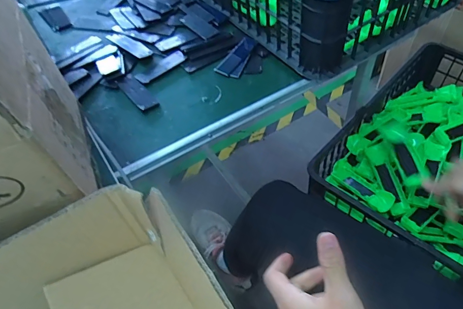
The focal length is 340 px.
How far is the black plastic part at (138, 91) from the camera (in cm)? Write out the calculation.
Edges: (123, 77), (152, 109)
Actual size ≈ 6.8 cm
Size in pixels = √((152 - 123)² + (109 - 77)²) = 43 px
Distance from the camera = focal length · actual size / size in pixels = 340 · 6.8 / 43 = 53.8 cm
